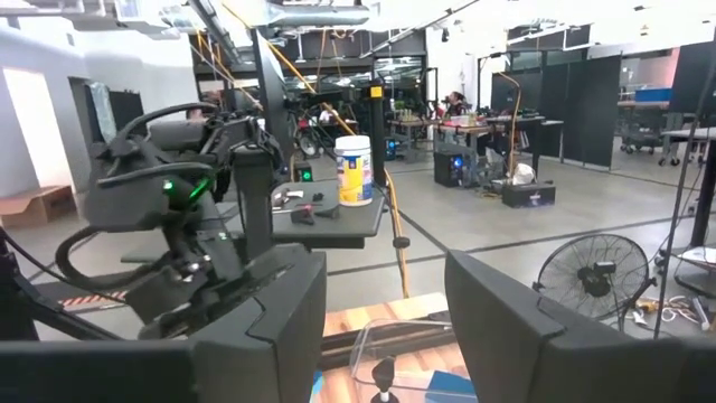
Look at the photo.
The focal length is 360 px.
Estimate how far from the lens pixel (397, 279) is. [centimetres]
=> It's about 274.4 centimetres away.
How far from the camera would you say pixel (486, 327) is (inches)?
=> Depth: 3.1 inches.
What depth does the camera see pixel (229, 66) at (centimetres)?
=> I'd say 535.8 centimetres.
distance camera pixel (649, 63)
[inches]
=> 189.0 inches from the camera.
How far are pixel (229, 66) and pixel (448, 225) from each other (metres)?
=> I get 3.976 metres.
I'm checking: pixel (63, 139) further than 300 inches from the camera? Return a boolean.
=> False
